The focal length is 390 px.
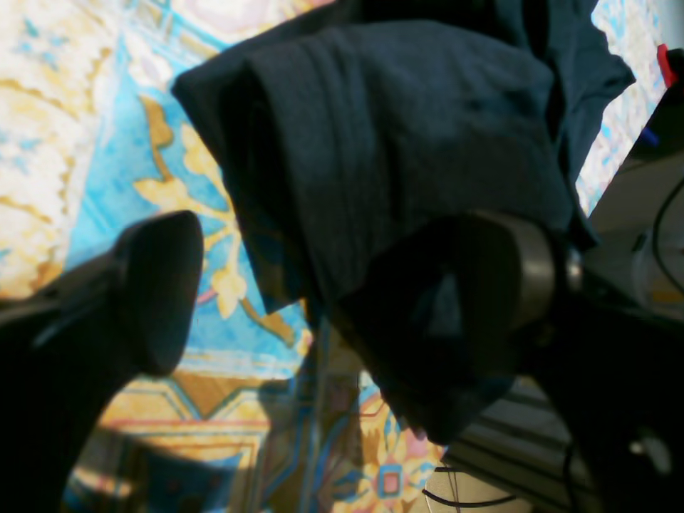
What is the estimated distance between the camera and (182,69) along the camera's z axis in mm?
122

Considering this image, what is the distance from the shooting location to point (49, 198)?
0.325 ft

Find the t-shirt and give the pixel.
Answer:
(391, 143)

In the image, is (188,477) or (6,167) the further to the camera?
(188,477)

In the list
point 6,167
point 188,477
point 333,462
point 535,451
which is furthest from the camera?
point 535,451

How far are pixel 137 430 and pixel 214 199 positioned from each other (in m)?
0.072

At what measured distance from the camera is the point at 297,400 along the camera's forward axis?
142 mm

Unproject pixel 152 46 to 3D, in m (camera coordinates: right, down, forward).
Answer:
(-0.057, -0.063, 0.116)

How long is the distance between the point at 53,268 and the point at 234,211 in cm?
5.2

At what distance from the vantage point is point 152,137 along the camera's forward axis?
0.115 meters

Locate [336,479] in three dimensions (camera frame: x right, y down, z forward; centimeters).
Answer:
(-0.2, 8.8, 15.2)

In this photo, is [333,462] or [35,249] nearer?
[35,249]

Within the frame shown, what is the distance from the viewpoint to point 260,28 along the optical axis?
141mm

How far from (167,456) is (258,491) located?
0.119 ft

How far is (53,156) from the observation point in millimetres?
100

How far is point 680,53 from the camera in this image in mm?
537

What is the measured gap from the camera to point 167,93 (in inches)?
4.66

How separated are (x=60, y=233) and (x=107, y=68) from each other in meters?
0.048
